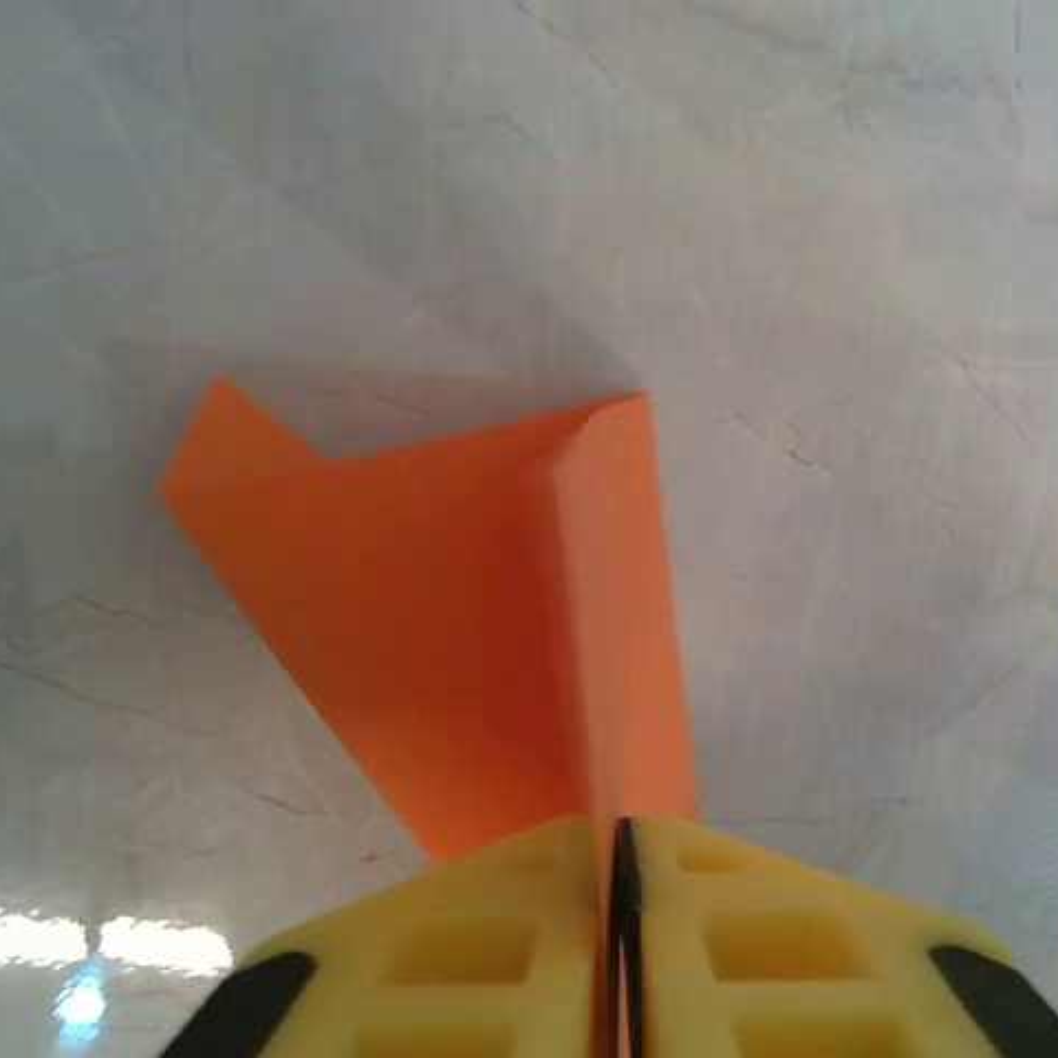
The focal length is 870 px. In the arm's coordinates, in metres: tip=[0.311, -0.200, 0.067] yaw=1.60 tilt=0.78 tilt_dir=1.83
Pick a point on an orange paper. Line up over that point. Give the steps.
Orange paper: pixel (459, 594)
Spot straight below the gripper: (388, 706)
Gap right in the picture: about 0.011 m
Gap up in the picture: about 0.015 m
Picture right, in the arm's axes = (cos(yaw), sin(yaw)) = (cos(1.60), sin(1.60)) = (-0.029, 1.000)
Picture up, in the arm's axes = (-sin(yaw), cos(yaw)) = (-1.000, -0.029)
Move = gap right * picture right + gap up * picture up = 0.011 * (-0.029, 1.000) + 0.015 * (-1.000, -0.029) = (-0.015, 0.011) m
Target = tip + move = (0.311, -0.200) + (-0.015, 0.011) = (0.296, -0.189) m
Length of the move = sqrt((-0.015)^2 + 0.011^2) = 0.019 m
Already lined up (within 0.02 m)? 0.019 < 0.02, so yes
